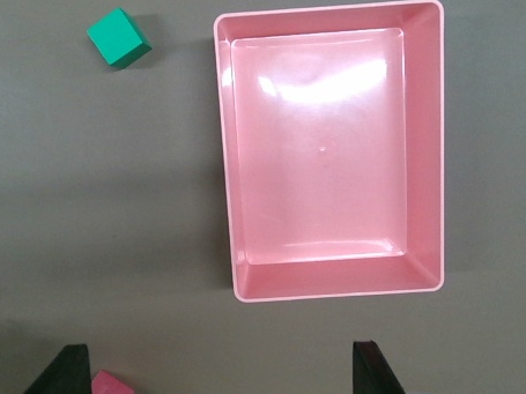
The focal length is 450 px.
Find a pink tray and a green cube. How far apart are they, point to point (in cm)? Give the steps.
Pink tray: pixel (332, 90), depth ≈ 57.3 cm
Green cube: pixel (121, 44), depth ≈ 52.0 cm
Offset in the image plane ≈ 25.8 cm
Depth offset = 57.3 - 52.0 = 5.3 cm
Distance = √(offset in the image plane² + depth offset²) = √(25.8² + 5.3²) = 26.3 cm
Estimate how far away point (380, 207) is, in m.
0.596
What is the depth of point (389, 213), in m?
0.596
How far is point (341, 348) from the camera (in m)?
0.629
